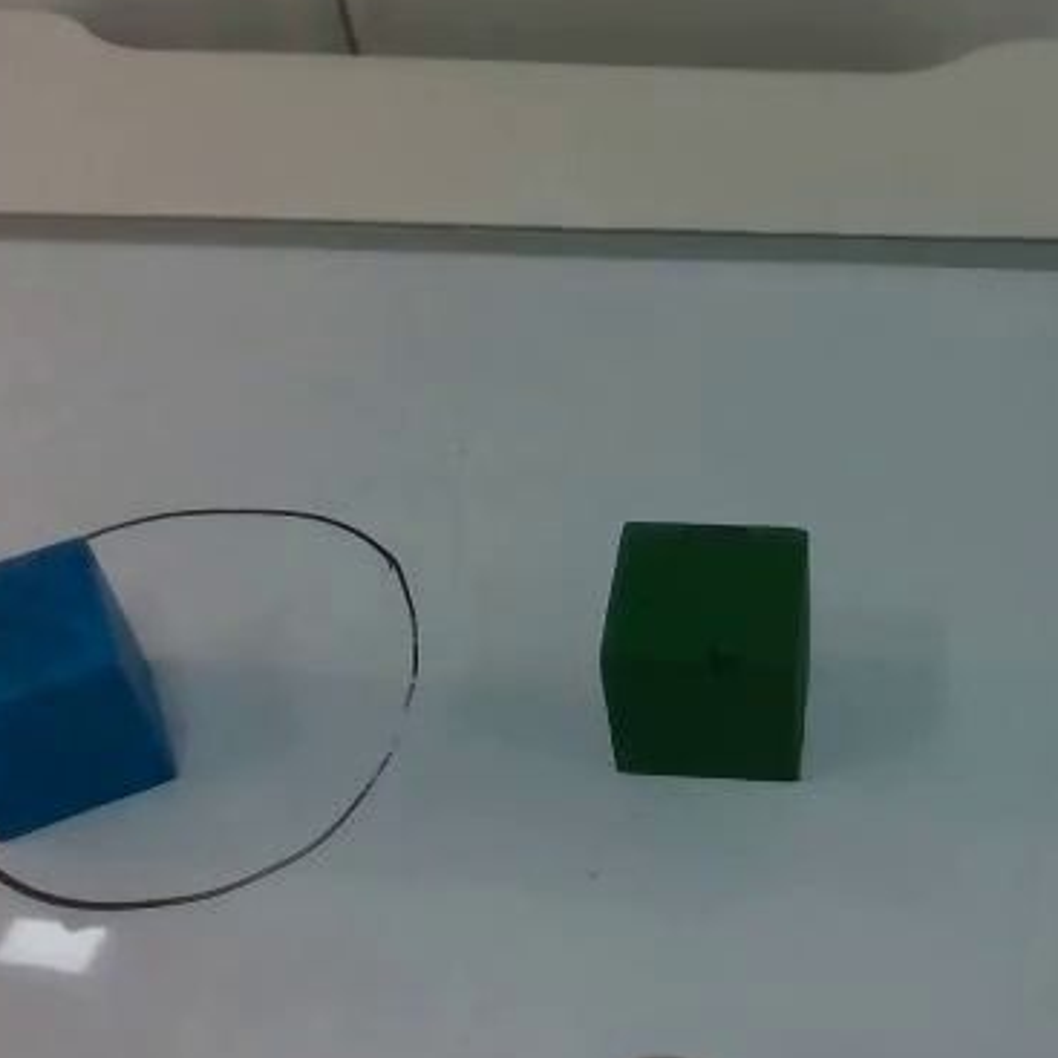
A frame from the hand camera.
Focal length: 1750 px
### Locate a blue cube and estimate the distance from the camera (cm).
(33, 687), 43 cm

